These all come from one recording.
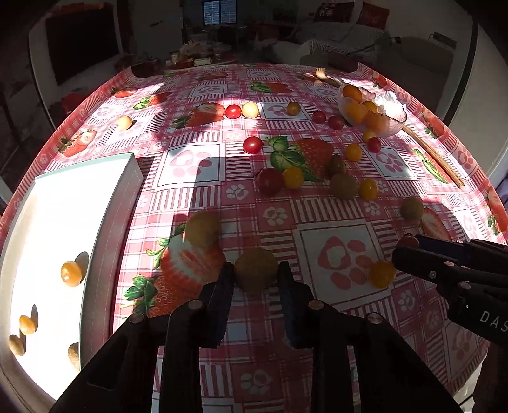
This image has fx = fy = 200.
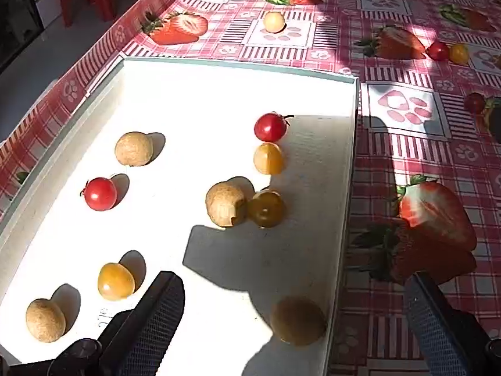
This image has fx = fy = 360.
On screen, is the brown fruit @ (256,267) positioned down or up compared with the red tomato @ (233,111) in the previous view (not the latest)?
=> down
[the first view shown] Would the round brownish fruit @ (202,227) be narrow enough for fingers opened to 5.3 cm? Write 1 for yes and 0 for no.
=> 1
